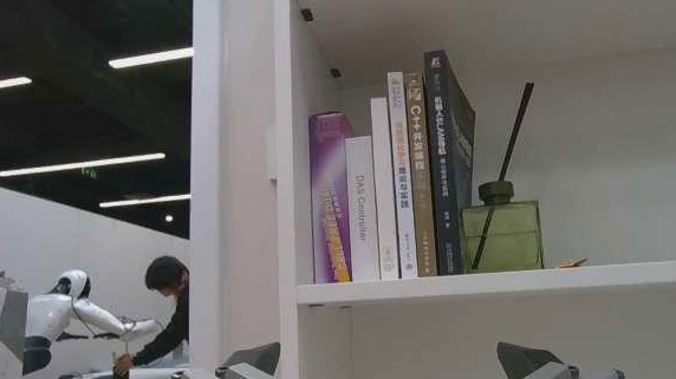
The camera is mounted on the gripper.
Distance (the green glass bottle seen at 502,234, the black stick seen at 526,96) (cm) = 18
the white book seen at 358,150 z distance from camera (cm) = 53
